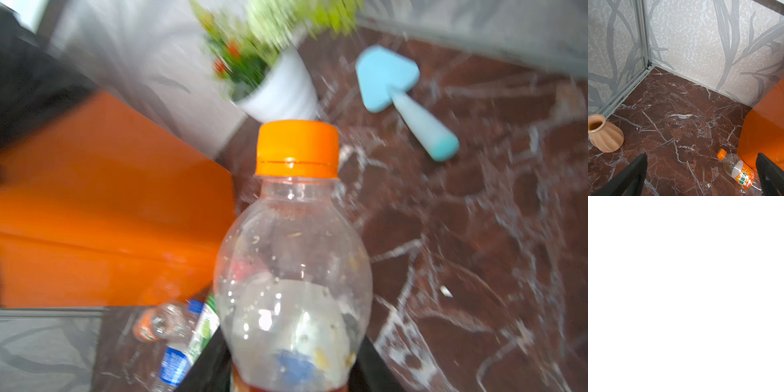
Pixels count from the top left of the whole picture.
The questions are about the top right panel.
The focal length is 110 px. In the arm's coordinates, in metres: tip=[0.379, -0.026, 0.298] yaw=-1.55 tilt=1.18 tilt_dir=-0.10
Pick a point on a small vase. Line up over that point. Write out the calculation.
Small vase: at (602, 135)
Going straight down, the gripper lands at: (671, 186)
Gap right in the image ~ -0.170 m
Gap up in the image ~ 0.080 m
Image right, in the arm's axes = (cos(yaw), sin(yaw)) = (cos(-1.55), sin(-1.55)) = (0.021, -1.000)
Image up, in the arm's axes = (-sin(yaw), cos(yaw)) = (1.000, 0.021)
Move = gap right * image right + gap up * image up = -0.170 * (0.021, -1.000) + 0.080 * (1.000, 0.021) = (0.076, 0.172) m
Goal = tip + move = (0.379, -0.026) + (0.076, 0.172) = (0.455, 0.146) m
Length of the move = sqrt(0.076**2 + 0.172**2) = 0.188 m
Lined up before moving (within 0.02 m)? 0.188 >= 0.02, so no
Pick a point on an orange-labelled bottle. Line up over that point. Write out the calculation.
Orange-labelled bottle: at (738, 169)
Going straight down, the gripper lands at: (671, 186)
Gap right in the image ~ 0.183 m
Gap up in the image ~ 0.034 m
Image right, in the arm's axes = (cos(yaw), sin(yaw)) = (cos(-1.55), sin(-1.55)) = (0.021, -1.000)
Image up, in the arm's axes = (-sin(yaw), cos(yaw)) = (1.000, 0.021)
Move = gap right * image right + gap up * image up = 0.183 * (0.021, -1.000) + 0.034 * (1.000, 0.021) = (0.038, -0.182) m
Goal = tip + move = (0.379, -0.026) + (0.038, -0.182) = (0.417, -0.208) m
Length of the move = sqrt(0.038**2 + (-0.182)**2) = 0.186 m
Lined up before moving (within 0.02 m)? 0.186 >= 0.02, so no
